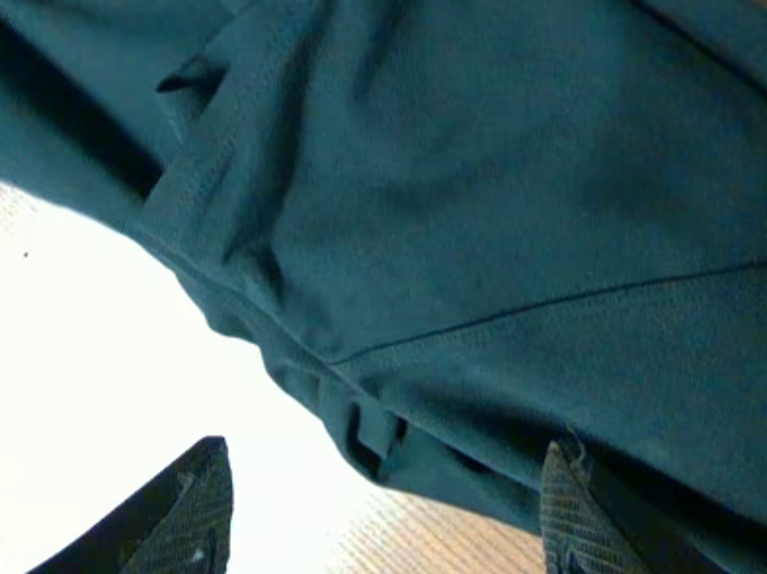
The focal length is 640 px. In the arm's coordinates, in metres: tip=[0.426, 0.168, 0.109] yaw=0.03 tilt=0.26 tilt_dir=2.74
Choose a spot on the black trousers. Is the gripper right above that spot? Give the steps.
Black trousers: pixel (504, 176)
Where the gripper would land: (473, 258)
Error right in the image ≈ 0.007 m
Error up in the image ≈ 0.026 m
Image right, in the arm's axes = (cos(yaw), sin(yaw)) = (cos(0.03), sin(0.03)) = (1.000, 0.030)
Image up, in the arm's axes = (-sin(yaw), cos(yaw)) = (-0.030, 1.000)
Move = error right × image right + error up × image up = 0.007 × (1.000, 0.030) + 0.026 × (-0.030, 1.000) = (0.006, 0.026) m
Goal = tip + move = (0.426, 0.168) + (0.006, 0.026) = (0.432, 0.194) m
Length of the move = √(0.006² + 0.026²) = 0.027 m
Lined up (within 0.02 m)? 0.027 ≥ 0.02, so no
